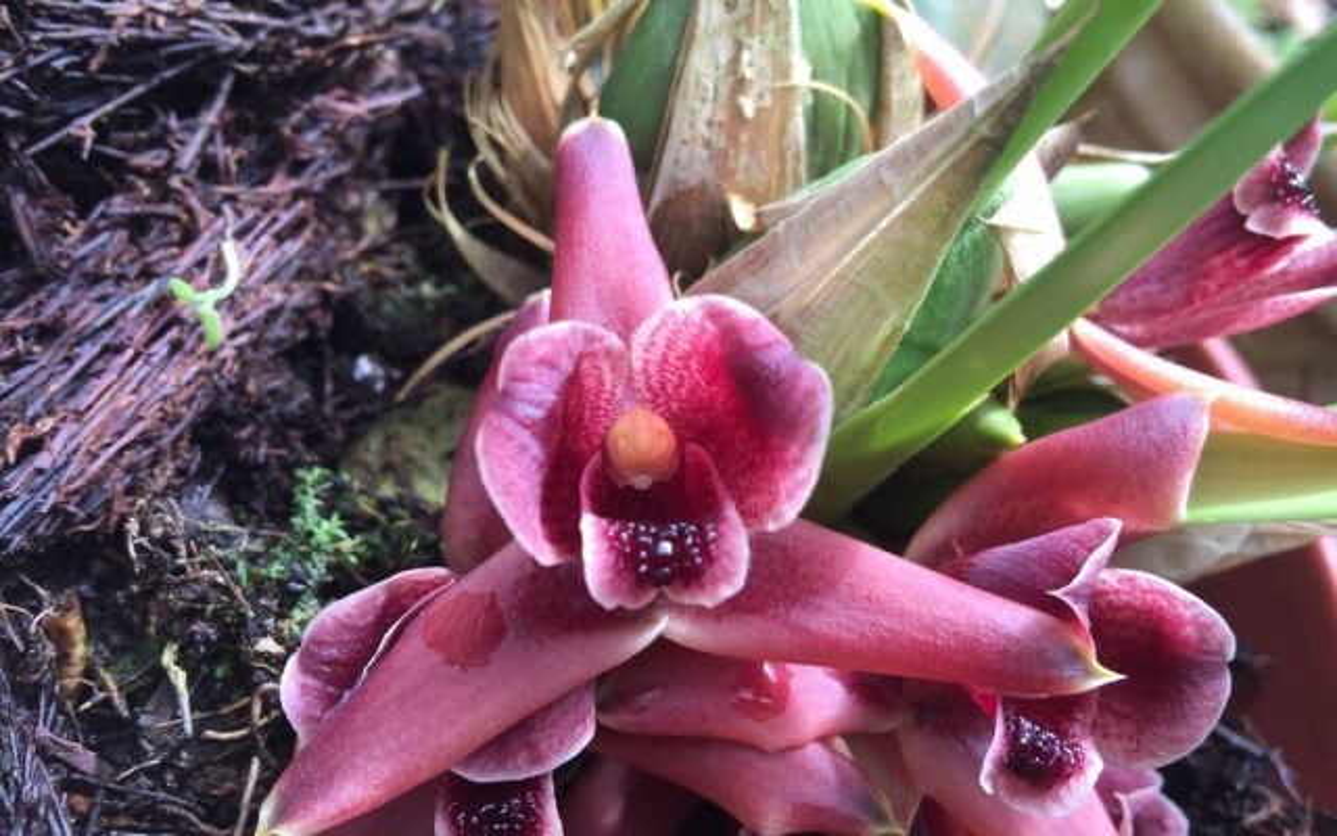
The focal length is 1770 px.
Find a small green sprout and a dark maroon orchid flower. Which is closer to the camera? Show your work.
Small green sprout: at (212, 295), depth ≈ 13.0 cm
Dark maroon orchid flower: at (644, 408), depth ≈ 10.6 cm
Compare the depths: 10.6 < 13.0
Closer: dark maroon orchid flower
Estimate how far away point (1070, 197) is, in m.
0.150
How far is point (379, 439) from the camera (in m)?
0.147
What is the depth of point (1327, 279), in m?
0.133
